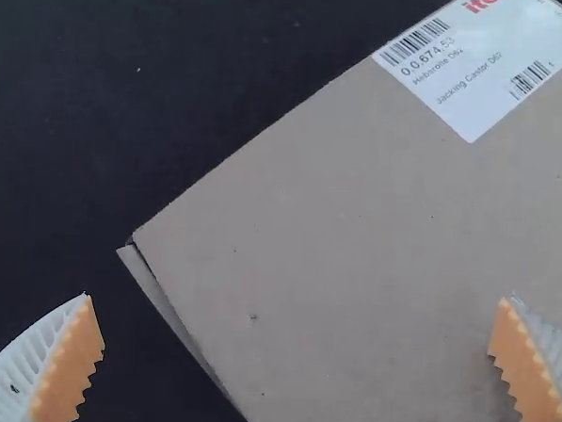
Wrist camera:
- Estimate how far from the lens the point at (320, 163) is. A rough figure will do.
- Close to 15 cm.
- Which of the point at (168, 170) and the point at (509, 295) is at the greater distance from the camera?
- the point at (168, 170)
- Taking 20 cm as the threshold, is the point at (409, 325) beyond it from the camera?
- No.
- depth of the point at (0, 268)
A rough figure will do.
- Estimated at 25 cm.
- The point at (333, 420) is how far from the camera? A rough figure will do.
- 13 cm from the camera.
